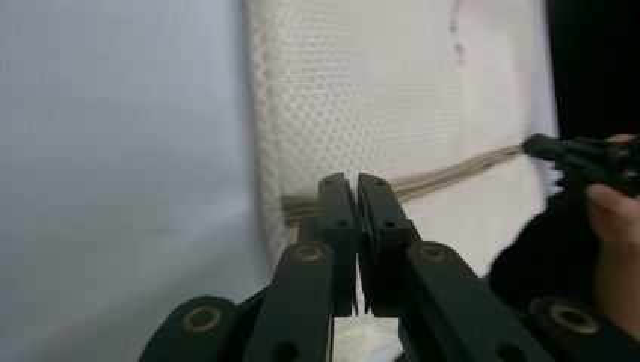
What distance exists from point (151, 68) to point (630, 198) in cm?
46.8

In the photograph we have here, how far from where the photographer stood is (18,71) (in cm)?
8.6

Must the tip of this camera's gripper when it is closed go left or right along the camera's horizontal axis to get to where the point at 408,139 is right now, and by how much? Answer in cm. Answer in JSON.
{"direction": "right", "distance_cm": 5.0}

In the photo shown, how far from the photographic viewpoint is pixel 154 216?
0.109m

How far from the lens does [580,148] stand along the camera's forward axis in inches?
14.69

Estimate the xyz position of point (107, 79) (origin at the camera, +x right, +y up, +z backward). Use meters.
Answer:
(-0.065, 0.031, -0.100)

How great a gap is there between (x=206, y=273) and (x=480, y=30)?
33.0 cm

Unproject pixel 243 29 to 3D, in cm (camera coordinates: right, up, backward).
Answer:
(-3.1, 6.3, -13.6)

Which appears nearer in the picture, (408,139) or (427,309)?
(427,309)

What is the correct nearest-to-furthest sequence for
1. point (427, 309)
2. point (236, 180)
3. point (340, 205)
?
1. point (427, 309)
2. point (340, 205)
3. point (236, 180)

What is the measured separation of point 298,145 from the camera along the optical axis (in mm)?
154

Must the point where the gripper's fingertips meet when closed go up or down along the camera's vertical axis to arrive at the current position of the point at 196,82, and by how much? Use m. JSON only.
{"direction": "up", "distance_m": 0.043}

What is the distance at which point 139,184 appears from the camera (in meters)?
0.106

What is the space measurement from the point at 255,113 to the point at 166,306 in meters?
0.081

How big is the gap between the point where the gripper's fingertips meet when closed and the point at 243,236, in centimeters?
5.0

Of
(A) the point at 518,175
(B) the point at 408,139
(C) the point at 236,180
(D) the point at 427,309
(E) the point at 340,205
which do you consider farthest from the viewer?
(A) the point at 518,175

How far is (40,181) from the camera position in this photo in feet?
0.289

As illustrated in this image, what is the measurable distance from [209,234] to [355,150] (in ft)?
0.312

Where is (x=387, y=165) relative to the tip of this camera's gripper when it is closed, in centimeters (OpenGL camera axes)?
(3.2, 1.6, -9.3)

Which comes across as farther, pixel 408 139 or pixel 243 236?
pixel 408 139

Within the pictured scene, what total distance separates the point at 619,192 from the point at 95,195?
471mm

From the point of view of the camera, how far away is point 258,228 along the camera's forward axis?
0.130 m

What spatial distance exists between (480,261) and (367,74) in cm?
21.2

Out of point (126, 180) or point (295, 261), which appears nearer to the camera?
point (295, 261)

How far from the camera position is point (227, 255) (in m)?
0.129

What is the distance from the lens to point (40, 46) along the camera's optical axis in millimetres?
89

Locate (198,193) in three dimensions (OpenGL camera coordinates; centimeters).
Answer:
(-4.4, -0.5, -12.1)
